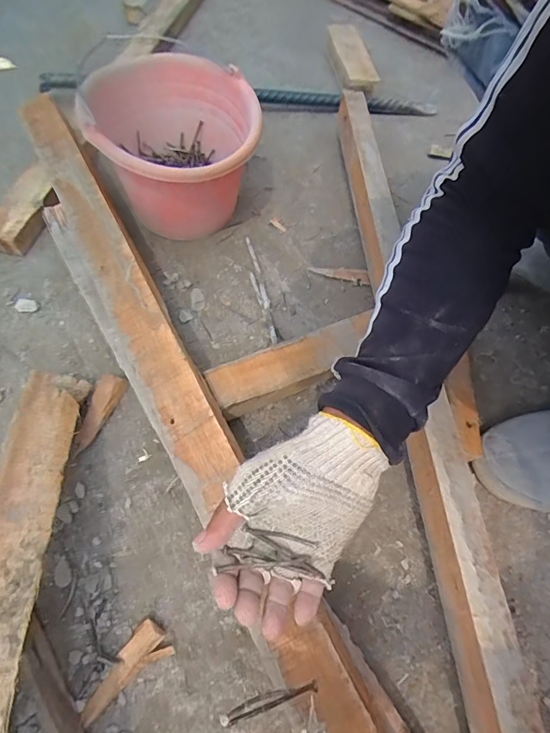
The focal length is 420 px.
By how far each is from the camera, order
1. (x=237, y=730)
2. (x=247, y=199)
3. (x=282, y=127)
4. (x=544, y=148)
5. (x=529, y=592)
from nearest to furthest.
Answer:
1. (x=544, y=148)
2. (x=237, y=730)
3. (x=529, y=592)
4. (x=247, y=199)
5. (x=282, y=127)

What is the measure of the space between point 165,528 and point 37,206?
489 mm

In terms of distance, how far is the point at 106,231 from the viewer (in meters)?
0.518

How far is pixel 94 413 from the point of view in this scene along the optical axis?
1.634 ft

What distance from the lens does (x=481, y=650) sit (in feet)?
1.088

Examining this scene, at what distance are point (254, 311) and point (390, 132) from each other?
50.6cm

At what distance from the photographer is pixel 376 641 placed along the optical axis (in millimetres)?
416

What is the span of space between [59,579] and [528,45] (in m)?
0.582

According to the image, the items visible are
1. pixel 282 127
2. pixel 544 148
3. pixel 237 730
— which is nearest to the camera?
pixel 544 148

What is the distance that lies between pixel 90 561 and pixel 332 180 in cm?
67.4

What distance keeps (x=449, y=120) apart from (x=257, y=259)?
52.5 cm

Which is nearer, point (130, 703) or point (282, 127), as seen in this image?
point (130, 703)

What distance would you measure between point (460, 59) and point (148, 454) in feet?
1.629

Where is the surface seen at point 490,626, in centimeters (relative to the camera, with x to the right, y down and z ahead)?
(17.4, 21.0, 33.9)

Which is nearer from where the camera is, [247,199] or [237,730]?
[237,730]

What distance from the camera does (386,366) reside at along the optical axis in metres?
0.318

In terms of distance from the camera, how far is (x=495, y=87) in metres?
0.282

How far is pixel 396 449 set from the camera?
0.315 metres

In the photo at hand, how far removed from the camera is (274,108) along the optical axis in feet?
2.487

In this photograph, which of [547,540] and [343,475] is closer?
[343,475]

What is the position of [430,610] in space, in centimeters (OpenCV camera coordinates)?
(15.9, 25.0, 43.1)

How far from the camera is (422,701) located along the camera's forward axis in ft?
1.307

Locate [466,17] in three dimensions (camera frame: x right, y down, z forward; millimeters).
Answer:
(151, -275, 332)
